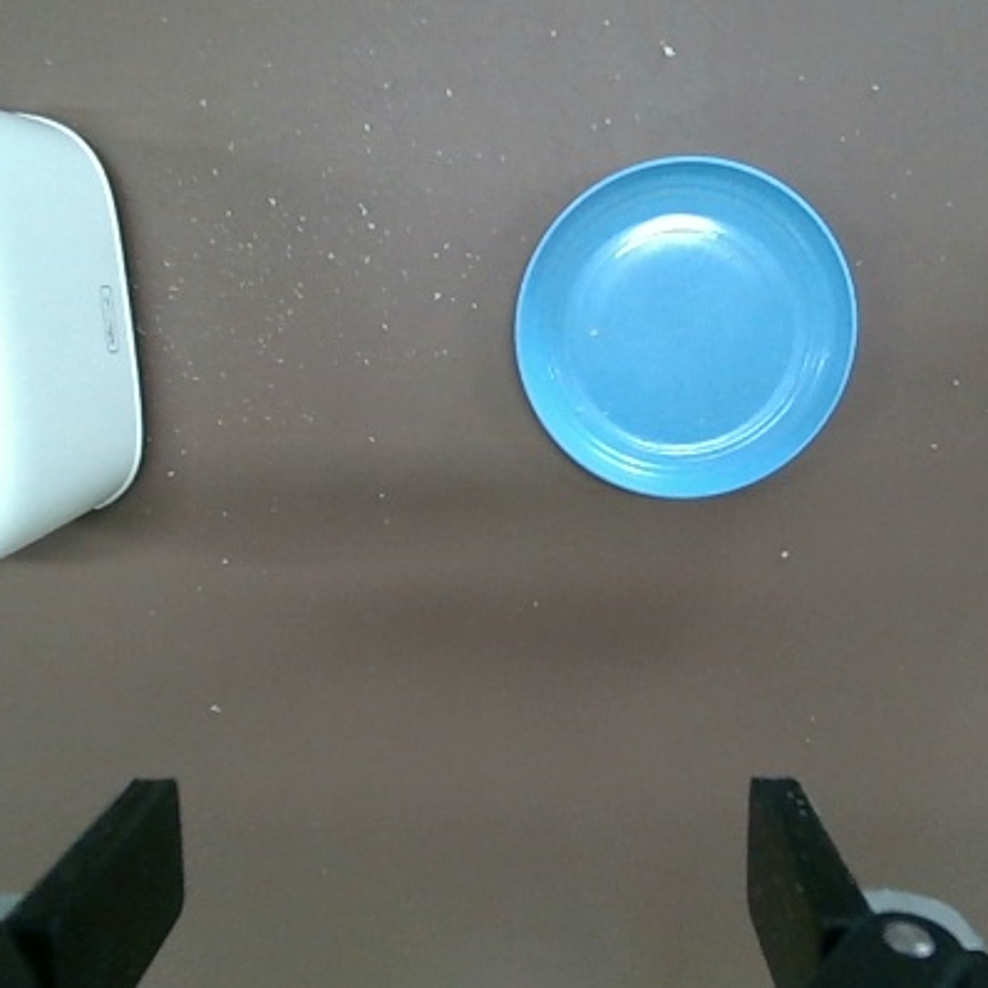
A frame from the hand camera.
[request] Looking at the gripper camera image, is the blue plate near column 688, row 306 narrower than 500 millimeters?
a) No
b) Yes
[reply] b)
[request] Right or left: which way would the blue plate near column 688, row 306 need to move to be horizontally centred in the frame?
a) left
b) right
[reply] a)
